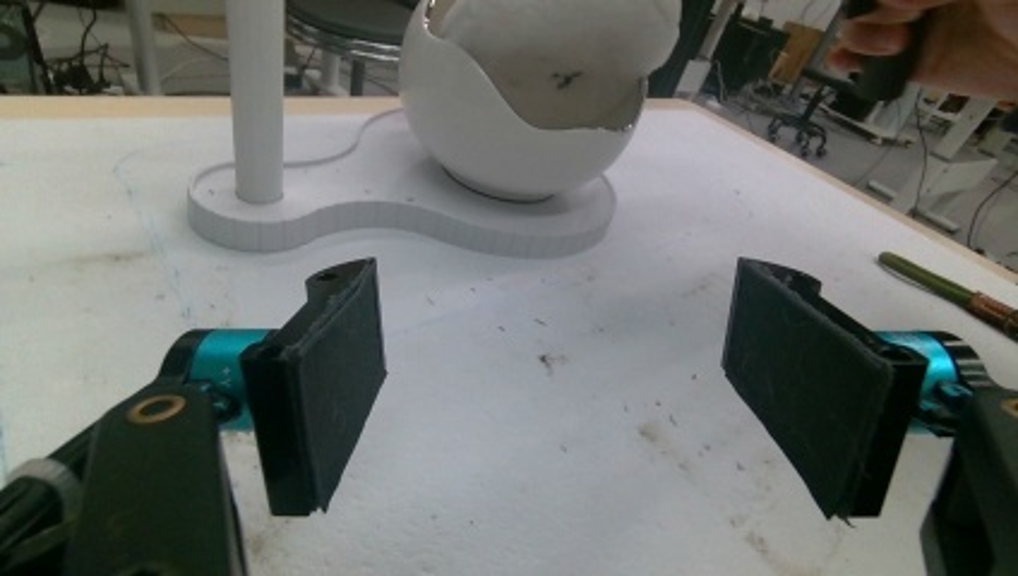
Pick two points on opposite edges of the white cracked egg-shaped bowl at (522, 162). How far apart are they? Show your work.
Actual size ≈ 12.4 cm
Edge pixels: (399, 67), (615, 160)
Size in the image = √((615 - 399)² + (160 - 67)²) = 235 px
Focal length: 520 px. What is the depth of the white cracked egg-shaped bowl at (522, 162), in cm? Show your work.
Depth = focal length × actual size / size in the image = 520 × 12.4 / 235 = 27.4 cm
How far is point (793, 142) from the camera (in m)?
3.432
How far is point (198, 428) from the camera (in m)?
0.060
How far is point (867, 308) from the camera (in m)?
0.351
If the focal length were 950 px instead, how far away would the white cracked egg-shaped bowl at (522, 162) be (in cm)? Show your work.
Depth = focal length × actual size / size in the image = 950 × 12.4 / 235 = 50.1 cm
